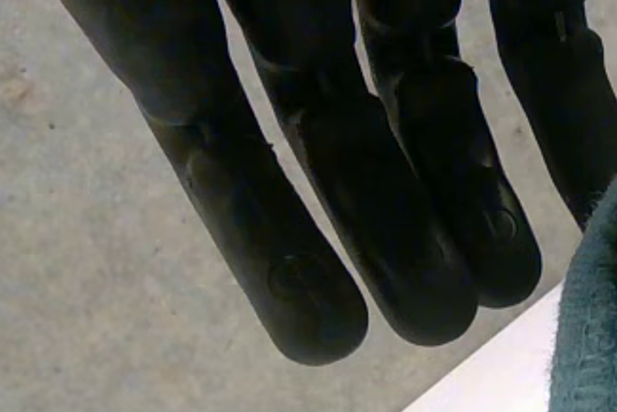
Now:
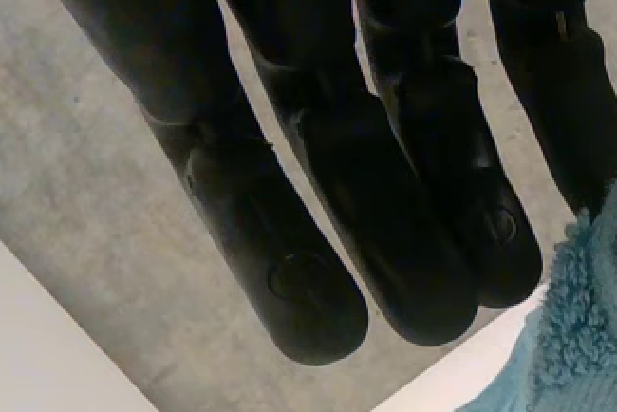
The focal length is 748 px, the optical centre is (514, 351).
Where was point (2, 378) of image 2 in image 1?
out of view
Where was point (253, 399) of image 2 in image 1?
out of view
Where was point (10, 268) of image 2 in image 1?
out of view
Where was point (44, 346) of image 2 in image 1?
out of view
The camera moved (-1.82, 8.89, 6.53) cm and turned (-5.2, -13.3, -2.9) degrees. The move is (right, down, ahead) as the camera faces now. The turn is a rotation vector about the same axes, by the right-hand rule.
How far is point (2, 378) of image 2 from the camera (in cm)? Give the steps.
Match in image 1: out of view, so can't triangulate
Depth by eye ~ 48.3 cm
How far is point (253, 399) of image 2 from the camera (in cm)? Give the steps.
Match in image 1: out of view, so can't triangulate
Depth by eye ~ 66.2 cm
